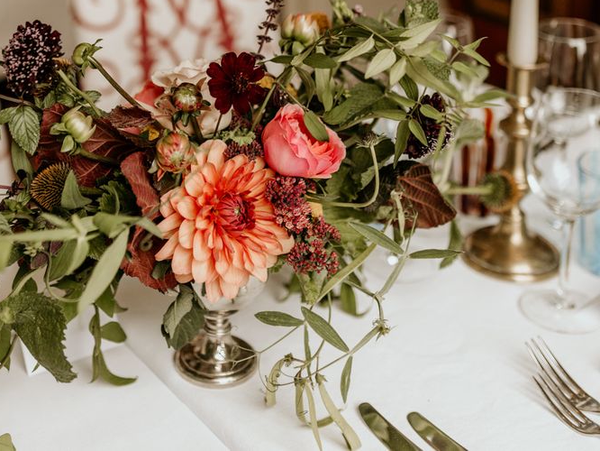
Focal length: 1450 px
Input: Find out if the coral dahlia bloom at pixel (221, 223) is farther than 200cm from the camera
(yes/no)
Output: no
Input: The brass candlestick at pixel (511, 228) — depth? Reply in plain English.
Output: Roughly 125.7cm from the viewpoint.
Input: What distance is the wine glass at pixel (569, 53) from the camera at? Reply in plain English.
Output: I'd estimate 137.3cm.
